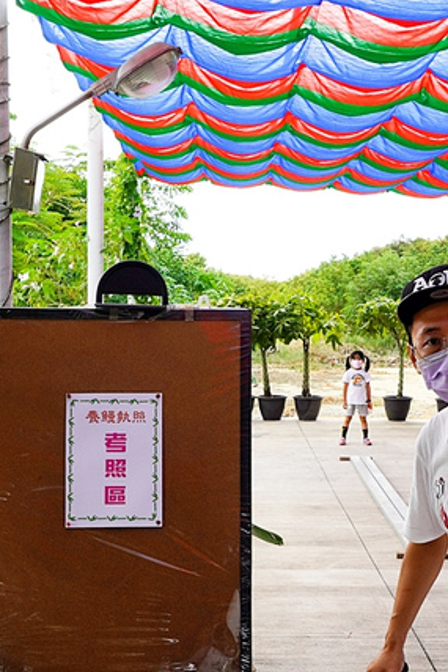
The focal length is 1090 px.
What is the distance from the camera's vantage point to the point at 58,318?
2.63 meters

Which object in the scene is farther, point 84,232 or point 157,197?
point 157,197

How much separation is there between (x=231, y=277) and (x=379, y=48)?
26859 mm

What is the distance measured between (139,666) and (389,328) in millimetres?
19189

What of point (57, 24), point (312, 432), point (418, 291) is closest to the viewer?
point (418, 291)

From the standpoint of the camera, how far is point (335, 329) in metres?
21.2

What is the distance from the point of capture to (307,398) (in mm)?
20116

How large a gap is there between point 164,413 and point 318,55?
6556 millimetres

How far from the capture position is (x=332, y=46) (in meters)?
8.31

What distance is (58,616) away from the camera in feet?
8.24

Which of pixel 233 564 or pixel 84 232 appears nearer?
pixel 233 564

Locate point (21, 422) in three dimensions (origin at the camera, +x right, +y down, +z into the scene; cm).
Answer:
(-48, 21, 260)

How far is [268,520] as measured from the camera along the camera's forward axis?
30.6ft

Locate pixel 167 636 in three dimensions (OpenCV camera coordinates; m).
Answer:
(-0.14, 0.71, 2.51)

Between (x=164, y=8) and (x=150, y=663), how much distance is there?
612 cm

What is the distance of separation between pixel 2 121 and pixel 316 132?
607 centimetres

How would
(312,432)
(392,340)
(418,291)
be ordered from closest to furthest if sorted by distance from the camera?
(418,291) < (312,432) < (392,340)

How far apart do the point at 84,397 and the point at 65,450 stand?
135 millimetres

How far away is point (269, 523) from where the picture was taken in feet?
30.0

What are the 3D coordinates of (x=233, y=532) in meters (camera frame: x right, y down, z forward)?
(0.02, 0.47, 2.58)

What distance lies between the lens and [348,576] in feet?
24.0

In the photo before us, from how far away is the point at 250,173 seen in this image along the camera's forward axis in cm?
1558

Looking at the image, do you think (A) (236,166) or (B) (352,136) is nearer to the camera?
(B) (352,136)
